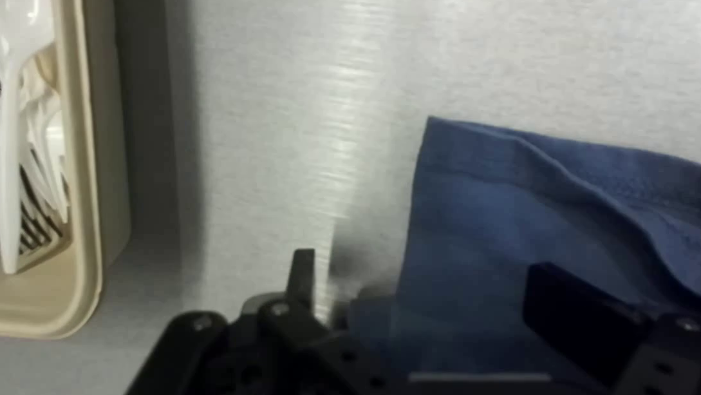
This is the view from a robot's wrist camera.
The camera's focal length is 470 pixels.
Out of the spot at (318, 296) and the spot at (540, 165), which is closer in? Answer: The spot at (540, 165)
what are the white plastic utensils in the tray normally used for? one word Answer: eating
Which one's further back, the spot at (138, 205) or the spot at (672, 265)? Answer: The spot at (138, 205)
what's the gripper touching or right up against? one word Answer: cloth
From this vantage point, how far off is the spot at (598, 67)? Round it. Answer: 15 cm
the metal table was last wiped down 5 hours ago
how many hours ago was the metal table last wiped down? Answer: it was last wiped down 5 hours ago.
How far does the sleeve cloth near (477, 221) lie from the point of view of this shot? Round it. Answer: 16 cm
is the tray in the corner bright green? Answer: no, it's beige
